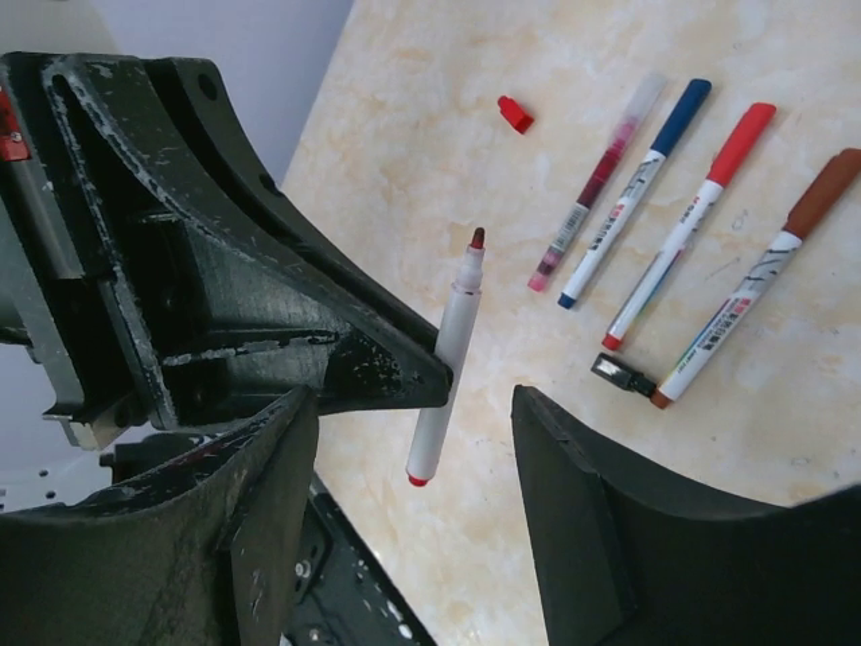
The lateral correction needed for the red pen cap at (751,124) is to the right.
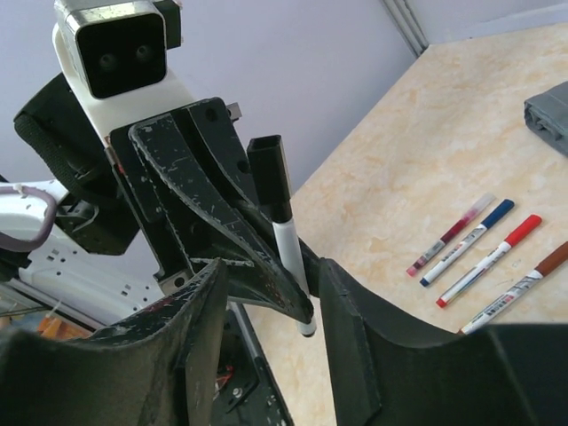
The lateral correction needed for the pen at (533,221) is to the right.
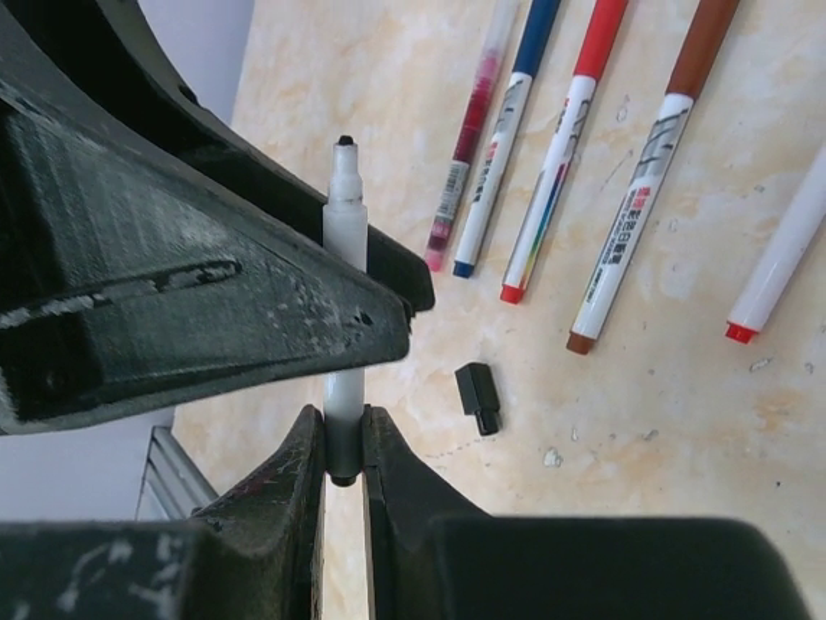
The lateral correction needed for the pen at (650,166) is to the right.
